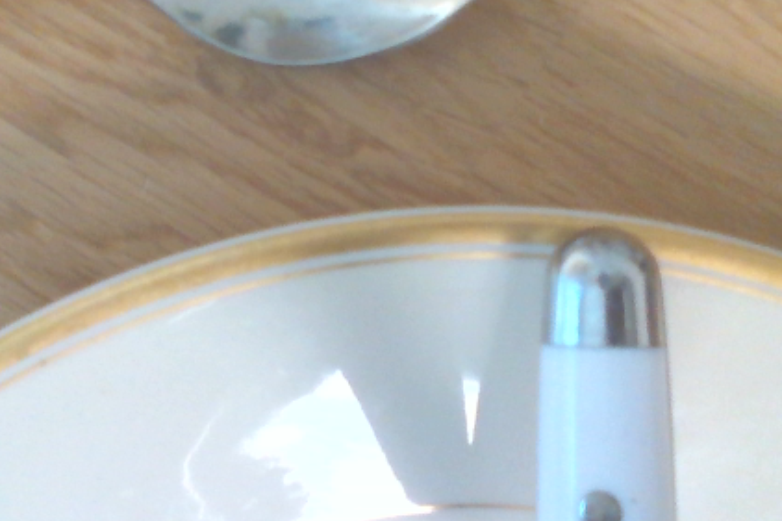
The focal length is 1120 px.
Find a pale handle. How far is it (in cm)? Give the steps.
Pixel: (605, 444)
Edges: (538, 508), (673, 508)
Span in pixels = 673 - 538 = 135 px
Actual span ~ 1.5 cm
Depth = focal length * actual span / span in pixels = 1120 * 1.5 / 135 = 12.4 cm
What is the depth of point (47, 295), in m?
0.172
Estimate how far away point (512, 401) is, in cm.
15.5
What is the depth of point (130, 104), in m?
0.168
